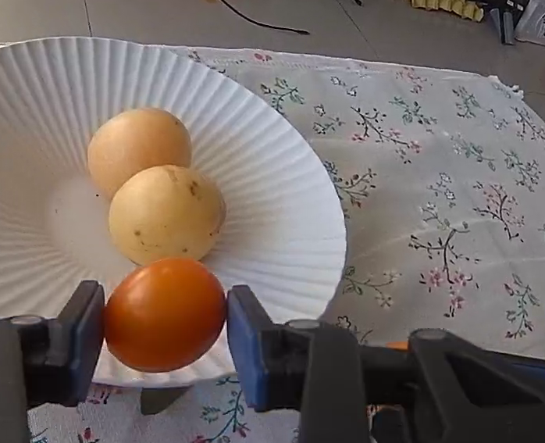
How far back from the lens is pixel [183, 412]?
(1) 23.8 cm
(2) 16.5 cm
1

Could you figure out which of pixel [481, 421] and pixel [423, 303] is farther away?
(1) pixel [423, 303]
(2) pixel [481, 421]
1

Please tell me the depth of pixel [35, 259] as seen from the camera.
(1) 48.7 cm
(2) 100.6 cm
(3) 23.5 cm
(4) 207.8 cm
3

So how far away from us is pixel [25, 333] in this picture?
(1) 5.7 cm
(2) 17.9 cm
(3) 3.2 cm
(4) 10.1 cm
4

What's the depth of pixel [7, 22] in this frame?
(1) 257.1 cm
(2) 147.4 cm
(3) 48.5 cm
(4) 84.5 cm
4

